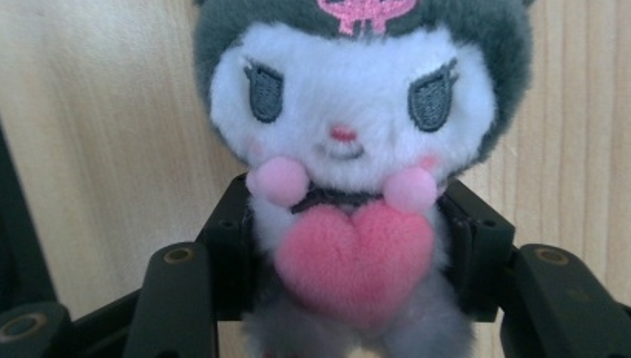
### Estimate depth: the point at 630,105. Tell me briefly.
Roughly 12.1 cm from the viewpoint.

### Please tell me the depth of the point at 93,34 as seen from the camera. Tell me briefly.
About 10.9 cm.

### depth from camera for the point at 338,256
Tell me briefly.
I'd estimate 6.8 cm.

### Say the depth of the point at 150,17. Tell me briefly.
Roughly 10.8 cm from the viewpoint.

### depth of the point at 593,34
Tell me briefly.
The point at 593,34 sits about 11.5 cm away.

